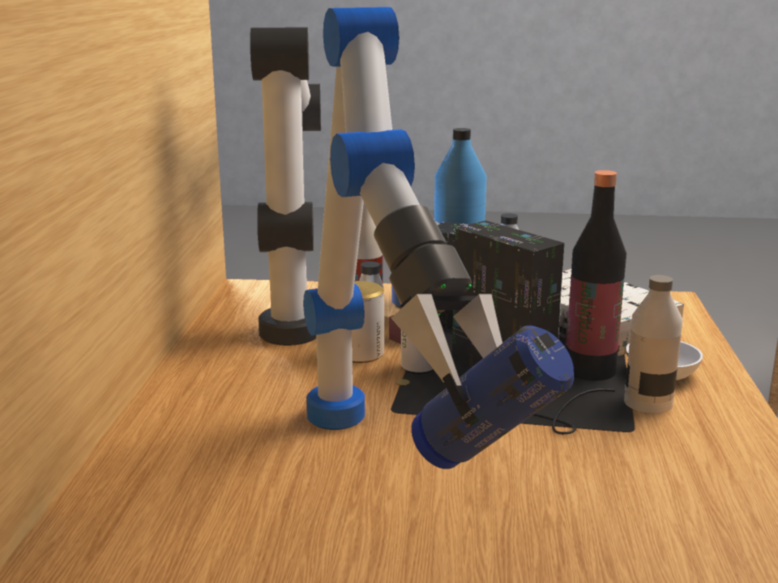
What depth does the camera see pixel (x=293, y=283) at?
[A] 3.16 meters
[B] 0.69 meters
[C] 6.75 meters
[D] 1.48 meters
D
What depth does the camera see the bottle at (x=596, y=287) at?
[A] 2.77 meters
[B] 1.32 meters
B
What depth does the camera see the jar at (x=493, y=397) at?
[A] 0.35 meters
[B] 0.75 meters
B
